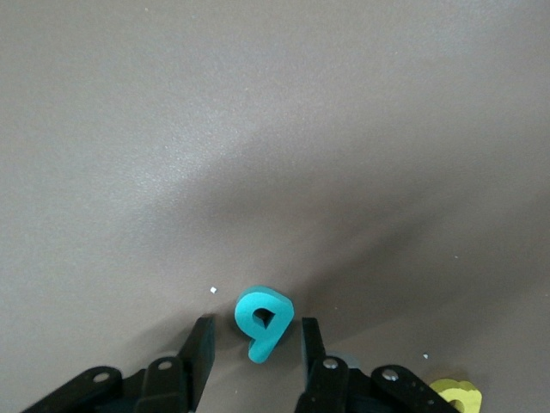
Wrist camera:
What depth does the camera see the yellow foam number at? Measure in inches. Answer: roughly 6.4 inches
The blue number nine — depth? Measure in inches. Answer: roughly 6.2 inches
